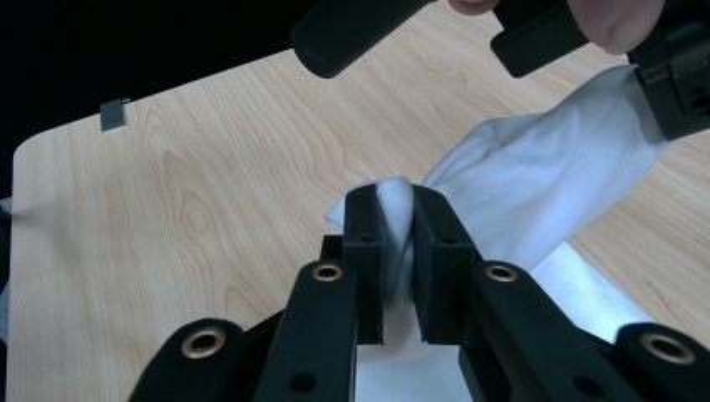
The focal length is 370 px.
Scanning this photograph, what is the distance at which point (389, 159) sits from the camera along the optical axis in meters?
0.299

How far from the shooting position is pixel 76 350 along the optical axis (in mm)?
211

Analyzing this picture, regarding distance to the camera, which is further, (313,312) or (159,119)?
(159,119)

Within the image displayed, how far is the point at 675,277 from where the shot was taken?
0.738ft

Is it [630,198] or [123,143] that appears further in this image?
[123,143]

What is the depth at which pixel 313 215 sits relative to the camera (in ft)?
0.876

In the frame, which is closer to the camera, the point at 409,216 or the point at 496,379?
the point at 496,379

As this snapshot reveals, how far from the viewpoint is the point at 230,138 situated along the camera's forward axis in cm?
32.6

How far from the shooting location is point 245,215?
0.885 feet

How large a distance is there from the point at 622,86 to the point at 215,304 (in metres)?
0.233

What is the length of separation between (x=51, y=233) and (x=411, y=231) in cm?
29.4

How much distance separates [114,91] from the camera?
667 millimetres

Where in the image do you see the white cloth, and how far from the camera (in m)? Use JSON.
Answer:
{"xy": [536, 180], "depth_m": 0.110}

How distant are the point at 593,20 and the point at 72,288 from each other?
301 mm

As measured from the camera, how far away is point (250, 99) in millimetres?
361

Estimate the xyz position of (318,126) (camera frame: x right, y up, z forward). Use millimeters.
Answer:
(-32, 67, 331)

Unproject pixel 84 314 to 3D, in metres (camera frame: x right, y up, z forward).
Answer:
(-0.169, -0.071, 0.226)

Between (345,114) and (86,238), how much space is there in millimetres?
229
